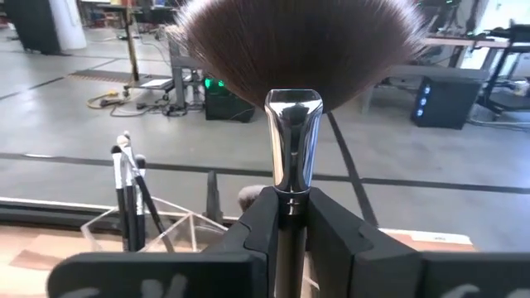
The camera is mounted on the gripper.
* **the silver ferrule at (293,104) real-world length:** 4 cm
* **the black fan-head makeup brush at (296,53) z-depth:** 9 cm
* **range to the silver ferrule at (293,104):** 9 cm
